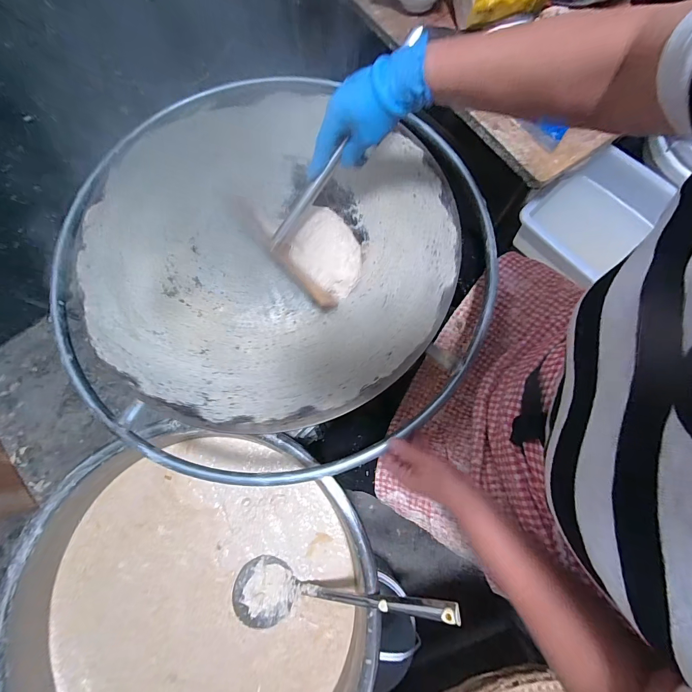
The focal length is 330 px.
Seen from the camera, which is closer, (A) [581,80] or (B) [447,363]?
(A) [581,80]

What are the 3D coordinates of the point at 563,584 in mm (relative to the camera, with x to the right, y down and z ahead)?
(201, 219, 306)

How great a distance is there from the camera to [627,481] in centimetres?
21.0

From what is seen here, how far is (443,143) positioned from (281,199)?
0.310m

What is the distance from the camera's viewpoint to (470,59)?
326 mm

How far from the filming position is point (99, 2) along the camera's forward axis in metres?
0.645

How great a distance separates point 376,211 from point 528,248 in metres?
0.415

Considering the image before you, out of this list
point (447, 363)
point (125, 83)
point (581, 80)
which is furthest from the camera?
point (125, 83)

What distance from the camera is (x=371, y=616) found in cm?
52.2

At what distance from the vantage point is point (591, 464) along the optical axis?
234 millimetres

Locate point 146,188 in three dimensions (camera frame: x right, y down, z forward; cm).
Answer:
(-31.4, -24.7, 52.0)

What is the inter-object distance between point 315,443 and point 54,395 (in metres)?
0.932

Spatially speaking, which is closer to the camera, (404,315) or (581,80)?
(581,80)

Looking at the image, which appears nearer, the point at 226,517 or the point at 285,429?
the point at 285,429

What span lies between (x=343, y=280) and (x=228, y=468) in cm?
43.2

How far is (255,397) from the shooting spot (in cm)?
44.6

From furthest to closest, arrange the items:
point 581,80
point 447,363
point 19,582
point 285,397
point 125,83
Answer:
point 125,83 → point 19,582 → point 447,363 → point 285,397 → point 581,80

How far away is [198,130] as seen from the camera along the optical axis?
541 millimetres

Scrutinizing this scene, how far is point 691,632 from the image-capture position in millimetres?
172

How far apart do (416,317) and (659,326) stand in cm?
27.8

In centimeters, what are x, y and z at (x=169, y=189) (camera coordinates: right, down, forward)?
(-27.6, -24.5, 52.0)

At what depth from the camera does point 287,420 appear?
17.21 inches

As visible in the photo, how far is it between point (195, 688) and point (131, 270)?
26.97 inches
